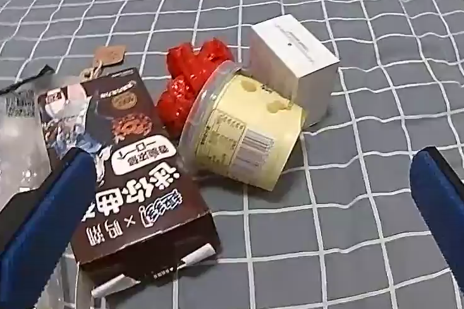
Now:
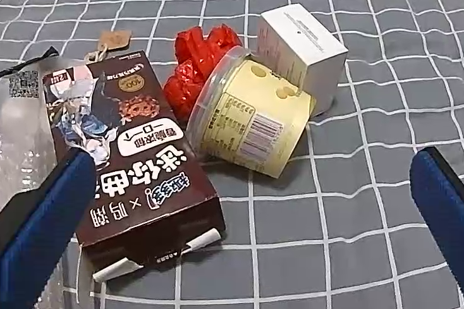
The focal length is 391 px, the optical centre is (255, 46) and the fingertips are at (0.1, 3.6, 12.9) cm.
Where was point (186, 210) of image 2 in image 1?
[180, 227]
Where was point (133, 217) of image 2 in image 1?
[128, 234]
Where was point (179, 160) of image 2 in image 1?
[172, 177]
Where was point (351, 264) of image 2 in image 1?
[347, 274]
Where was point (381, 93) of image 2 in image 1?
[376, 100]
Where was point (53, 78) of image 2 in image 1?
[48, 98]
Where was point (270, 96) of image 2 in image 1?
[261, 111]
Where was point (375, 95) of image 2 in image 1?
[370, 103]
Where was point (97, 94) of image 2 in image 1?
[90, 113]
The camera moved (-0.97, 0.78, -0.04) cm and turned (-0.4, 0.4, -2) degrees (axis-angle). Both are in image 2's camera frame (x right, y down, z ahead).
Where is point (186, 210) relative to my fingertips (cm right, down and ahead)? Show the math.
Match in image 1: (180, 227)
Lens distortion: too large to triangulate
Estimated depth: about 21.2 cm
Right of the camera: about -4.0 cm
Down from the camera: about 9.6 cm
From the fingertips = (right, down, depth) - fingertips = (-4.0, 9.6, 21.2) - (0.1, 3.6, 12.9) = (-4.1, 6.0, 8.3) cm
If I closed now, would that point be between the fingertips? no
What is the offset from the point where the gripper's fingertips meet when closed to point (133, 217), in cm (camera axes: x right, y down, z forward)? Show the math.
Match in image 1: (128, 234)
Lens distortion: too large to triangulate
Estimated depth: about 20.4 cm
Right of the camera: about -7.1 cm
Down from the camera: about 9.9 cm
From the fingertips = (right, down, depth) - fingertips = (-7.1, 9.9, 20.4) - (0.1, 3.6, 12.9) = (-7.2, 6.3, 7.5) cm
If I closed now, would that point be between the fingertips? no
